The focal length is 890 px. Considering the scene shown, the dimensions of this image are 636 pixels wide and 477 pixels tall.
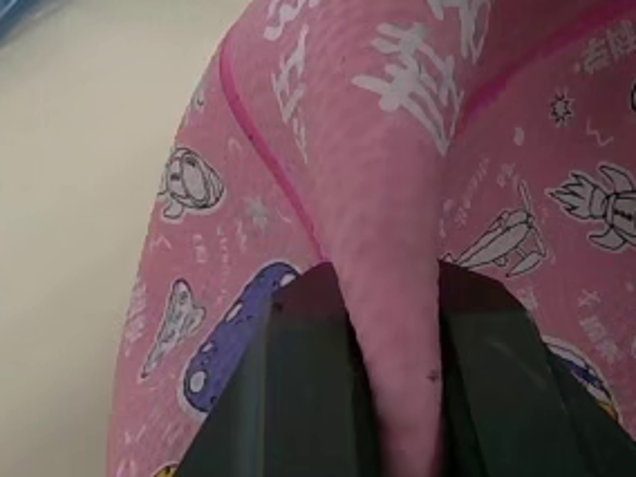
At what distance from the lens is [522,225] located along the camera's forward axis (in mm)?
141

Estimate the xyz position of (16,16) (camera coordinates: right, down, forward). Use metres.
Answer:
(-0.162, -0.120, 0.470)

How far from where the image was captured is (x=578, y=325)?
0.144 m

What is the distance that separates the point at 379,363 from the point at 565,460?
1.5cm

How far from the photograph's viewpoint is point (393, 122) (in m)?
0.079

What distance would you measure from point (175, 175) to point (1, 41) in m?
0.370

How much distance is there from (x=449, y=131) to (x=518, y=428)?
0.030 m

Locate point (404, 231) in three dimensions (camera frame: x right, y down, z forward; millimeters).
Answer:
(7, -1, 74)

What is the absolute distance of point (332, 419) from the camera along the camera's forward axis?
6.5cm

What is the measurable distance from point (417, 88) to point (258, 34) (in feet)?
0.136

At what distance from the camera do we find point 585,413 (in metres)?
0.069

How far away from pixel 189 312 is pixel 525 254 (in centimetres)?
5.3

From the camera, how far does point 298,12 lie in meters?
0.108

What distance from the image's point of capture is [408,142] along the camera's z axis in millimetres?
79

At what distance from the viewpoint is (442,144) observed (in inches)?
3.21

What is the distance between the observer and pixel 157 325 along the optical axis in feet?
0.445

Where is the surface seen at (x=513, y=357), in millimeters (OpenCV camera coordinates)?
(16, 9, 73)
